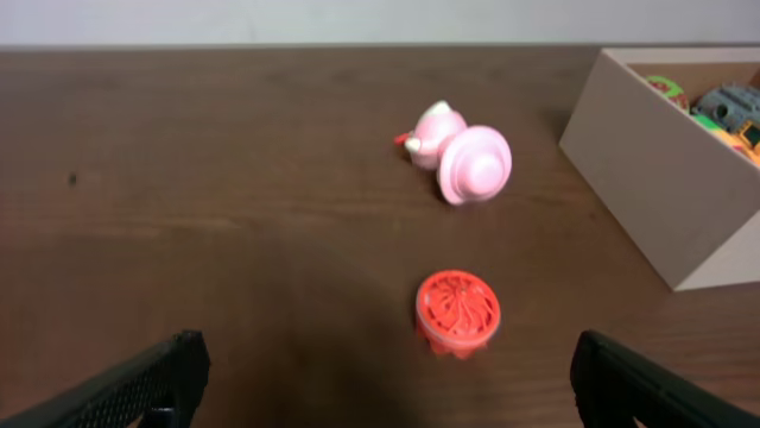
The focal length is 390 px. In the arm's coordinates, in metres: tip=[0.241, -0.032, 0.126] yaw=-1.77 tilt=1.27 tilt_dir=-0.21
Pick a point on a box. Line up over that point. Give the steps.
Box: pixel (673, 182)
Going straight down, the gripper lands: below the picture
Offset right in the picture ≈ 0.213 m
Offset up in the picture ≈ 0.172 m
Picture right, in the arm's axes = (cos(yaw), sin(yaw)) = (cos(-1.77), sin(-1.77)) = (-0.198, -0.980)
Picture up, in the arm's axes = (-sin(yaw), cos(yaw)) = (0.980, -0.198)
Move = offset right × picture right + offset up × picture up = 0.213 × (-0.198, -0.980) + 0.172 × (0.980, -0.198) = (0.126, -0.243) m
Goal = tip + move = (0.241, -0.032) + (0.126, -0.243) = (0.367, -0.275) m
Length of the move = √(0.126² + (-0.243)²) = 0.274 m
Lined up before moving (within 0.02 m)? 0.274 ≥ 0.02, so no
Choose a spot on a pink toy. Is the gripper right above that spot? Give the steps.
Pink toy: pixel (453, 148)
Going straight down, the gripper lands: below the picture
Offset right in the picture ≈ 0.060 m
Offset up in the picture ≈ 0.214 m
Picture right, in the arm's axes = (cos(yaw), sin(yaw)) = (cos(-1.77), sin(-1.77)) = (-0.198, -0.980)
Picture up, in the arm's axes = (-sin(yaw), cos(yaw)) = (0.980, -0.198)
Move = offset right × picture right + offset up × picture up = 0.060 × (-0.198, -0.980) + 0.214 × (0.980, -0.198) = (0.198, -0.101) m
Goal = tip + move = (0.241, -0.032) + (0.198, -0.101) = (0.439, -0.133) m
Length of the move = √(0.198² + (-0.101)²) = 0.222 m
Lined up (within 0.02 m)? 0.222 ≥ 0.02, so no
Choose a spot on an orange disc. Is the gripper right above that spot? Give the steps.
Orange disc: pixel (457, 303)
Going straight down, the gripper lands: below the picture
Offset right in the picture ≈ 0.054 m
Offset up in the picture ≈ 0.091 m
Picture right, in the arm's axes = (cos(yaw), sin(yaw)) = (cos(-1.77), sin(-1.77)) = (-0.198, -0.980)
Picture up, in the arm's axes = (-sin(yaw), cos(yaw)) = (0.980, -0.198)
Move = offset right × picture right + offset up × picture up = 0.054 × (-0.198, -0.980) + 0.091 × (0.980, -0.198) = (0.078, -0.071) m
Goal = tip + move = (0.241, -0.032) + (0.078, -0.071) = (0.319, -0.103) m
Length of the move = √(0.078² + (-0.071)²) = 0.105 m
Lined up (within 0.02 m)? 0.105 ≥ 0.02, so no
